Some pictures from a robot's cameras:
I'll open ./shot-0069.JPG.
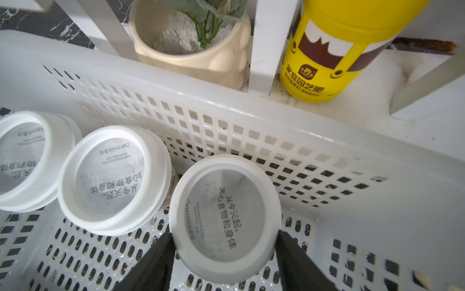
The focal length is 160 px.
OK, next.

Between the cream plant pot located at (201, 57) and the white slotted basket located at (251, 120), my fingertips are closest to the white slotted basket.
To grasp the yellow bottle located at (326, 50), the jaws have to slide right.
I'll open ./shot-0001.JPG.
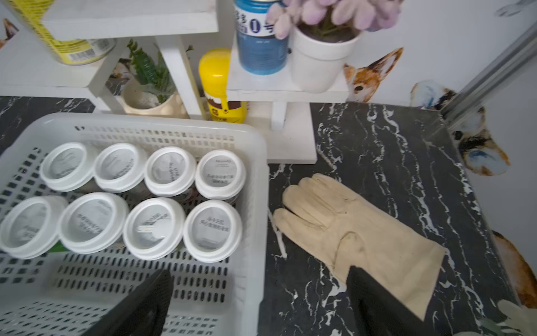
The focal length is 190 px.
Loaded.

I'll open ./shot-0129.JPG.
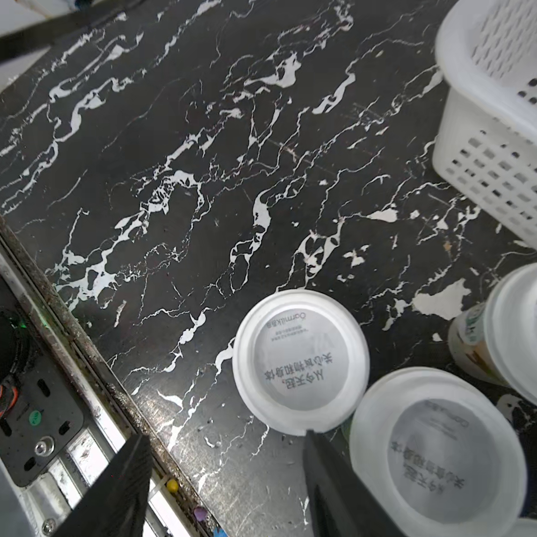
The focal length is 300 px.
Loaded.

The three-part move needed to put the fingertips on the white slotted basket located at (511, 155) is 16.1 cm right, 6.7 cm up and 12.3 cm forward.
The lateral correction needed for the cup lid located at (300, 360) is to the right.
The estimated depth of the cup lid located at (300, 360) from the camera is 16.4 cm.
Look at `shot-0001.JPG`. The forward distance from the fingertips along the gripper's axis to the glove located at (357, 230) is 17.4 cm.
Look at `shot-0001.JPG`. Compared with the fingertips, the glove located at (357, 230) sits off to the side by 15.9 cm right.
